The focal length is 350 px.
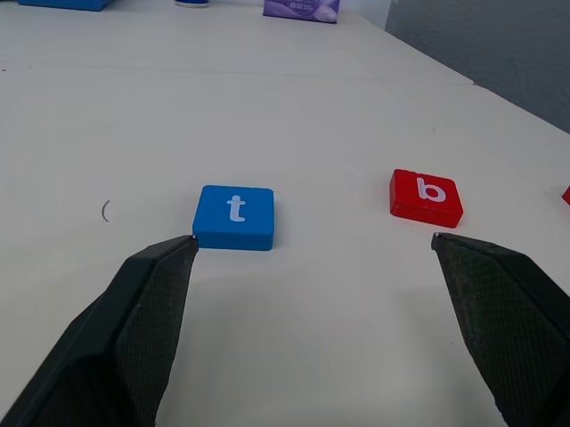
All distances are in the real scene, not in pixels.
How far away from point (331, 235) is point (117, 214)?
3.74 inches

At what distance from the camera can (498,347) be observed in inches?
2.88

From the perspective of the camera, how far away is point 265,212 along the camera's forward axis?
0.479ft

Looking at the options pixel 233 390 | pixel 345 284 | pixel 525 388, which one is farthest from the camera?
pixel 345 284

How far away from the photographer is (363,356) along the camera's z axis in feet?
0.360

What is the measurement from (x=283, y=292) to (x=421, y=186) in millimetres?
95

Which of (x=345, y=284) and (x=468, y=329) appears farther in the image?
(x=345, y=284)

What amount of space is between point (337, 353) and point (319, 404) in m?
0.017

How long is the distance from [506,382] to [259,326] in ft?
0.223

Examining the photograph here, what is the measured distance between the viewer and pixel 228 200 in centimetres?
14.9

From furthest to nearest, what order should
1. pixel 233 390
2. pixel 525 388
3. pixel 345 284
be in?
pixel 345 284, pixel 233 390, pixel 525 388

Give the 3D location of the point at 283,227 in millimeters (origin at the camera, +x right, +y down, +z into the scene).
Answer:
(2, 6, 158)

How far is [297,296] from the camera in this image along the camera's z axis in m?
0.127

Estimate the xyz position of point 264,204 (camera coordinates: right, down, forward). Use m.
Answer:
(-0.007, -0.004, 0.150)

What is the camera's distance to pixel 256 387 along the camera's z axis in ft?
0.320

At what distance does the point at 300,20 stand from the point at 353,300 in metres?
0.538

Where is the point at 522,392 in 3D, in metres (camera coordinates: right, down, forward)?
(0.046, 0.034, 0.066)

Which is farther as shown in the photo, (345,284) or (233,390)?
(345,284)

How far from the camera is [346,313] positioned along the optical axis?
122mm

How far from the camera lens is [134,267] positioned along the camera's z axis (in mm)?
73

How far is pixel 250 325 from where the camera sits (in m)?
0.114
